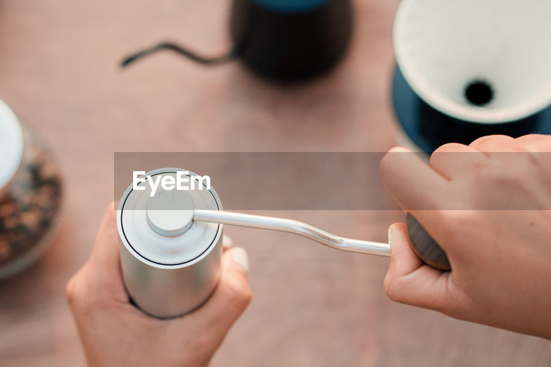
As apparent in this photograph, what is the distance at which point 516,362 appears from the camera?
1.93 ft

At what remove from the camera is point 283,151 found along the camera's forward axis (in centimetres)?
62

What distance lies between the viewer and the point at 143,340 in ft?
1.45

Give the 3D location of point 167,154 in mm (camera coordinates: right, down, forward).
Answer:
(-114, -30, 611)

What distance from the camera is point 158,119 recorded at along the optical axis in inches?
24.3

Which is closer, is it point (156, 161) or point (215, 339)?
point (215, 339)

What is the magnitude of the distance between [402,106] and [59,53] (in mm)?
368

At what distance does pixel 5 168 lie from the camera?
473mm

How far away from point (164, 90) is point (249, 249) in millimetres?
195

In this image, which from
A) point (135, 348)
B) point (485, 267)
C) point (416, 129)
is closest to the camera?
point (485, 267)

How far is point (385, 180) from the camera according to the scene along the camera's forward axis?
1.18 ft

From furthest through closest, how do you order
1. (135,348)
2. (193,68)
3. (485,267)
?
(193,68) > (135,348) > (485,267)

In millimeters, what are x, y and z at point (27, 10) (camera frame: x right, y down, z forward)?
(-276, -193, 631)

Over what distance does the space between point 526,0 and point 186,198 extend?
35cm

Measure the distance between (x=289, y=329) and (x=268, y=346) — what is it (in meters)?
0.03

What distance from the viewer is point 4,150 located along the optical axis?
48 cm

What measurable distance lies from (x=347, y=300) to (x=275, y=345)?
9cm

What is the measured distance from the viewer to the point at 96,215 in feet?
1.95

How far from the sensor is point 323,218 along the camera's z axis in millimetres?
605

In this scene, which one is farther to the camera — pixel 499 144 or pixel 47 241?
pixel 47 241

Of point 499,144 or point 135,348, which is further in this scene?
point 135,348

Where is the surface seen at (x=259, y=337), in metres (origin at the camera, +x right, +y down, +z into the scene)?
(-0.02, 0.15, 0.58)

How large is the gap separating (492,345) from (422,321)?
0.07 meters
